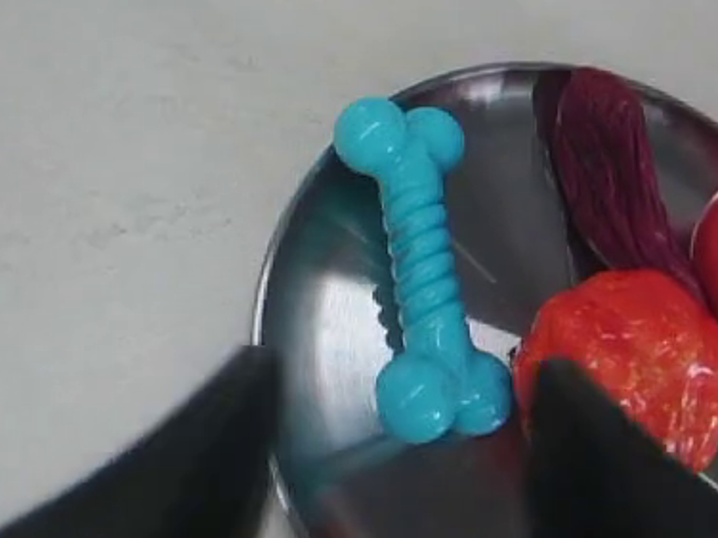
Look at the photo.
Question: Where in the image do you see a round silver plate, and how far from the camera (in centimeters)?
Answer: (350, 338), 37.5 centimetres

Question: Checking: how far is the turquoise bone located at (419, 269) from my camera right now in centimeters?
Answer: 35.8 centimetres

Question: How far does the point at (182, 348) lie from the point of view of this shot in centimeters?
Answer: 36.2 centimetres

